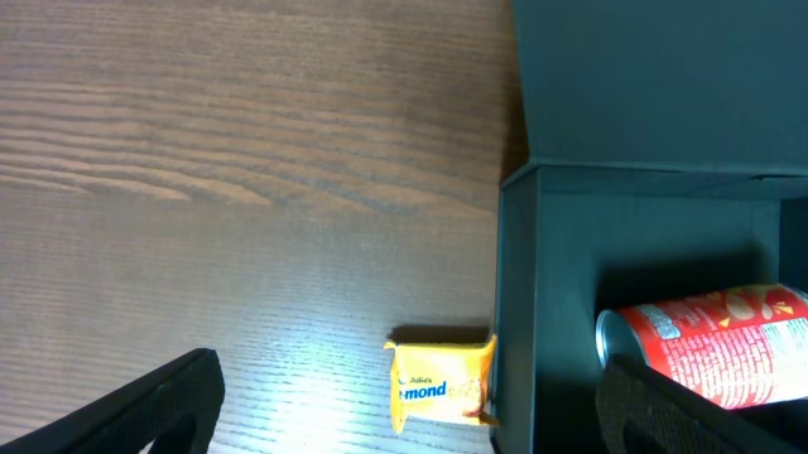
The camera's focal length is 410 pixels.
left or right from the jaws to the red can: Right.
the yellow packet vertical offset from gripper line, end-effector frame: Down by 13 cm.
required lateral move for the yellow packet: Right.
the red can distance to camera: 22 cm.
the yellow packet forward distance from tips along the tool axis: 12 cm.
